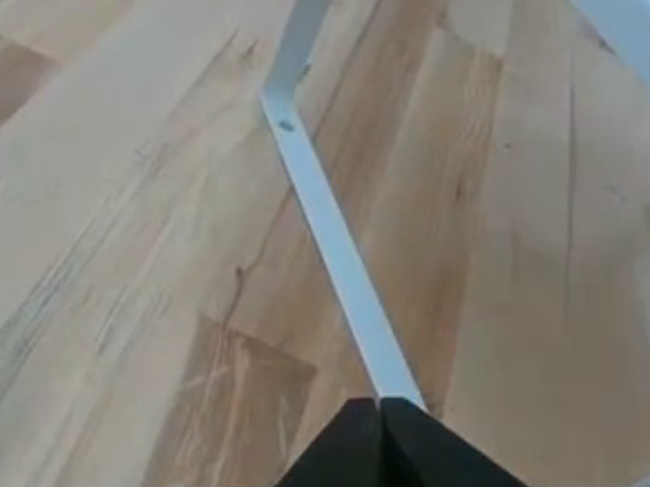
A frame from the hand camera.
pixel [50, 400] depth: 19.1 centimeters
pixel [74, 318] camera depth: 21.1 centimeters
spatial distance pixel [74, 318] to pixel [170, 371]: 3.2 centimeters
distance to pixel [81, 10] minus distance to pixel [170, 371]: 10.3 centimeters
pixel [329, 454] depth (from camera): 8.2 centimeters
pixel [193, 43] z distance from camera: 32.6 centimeters
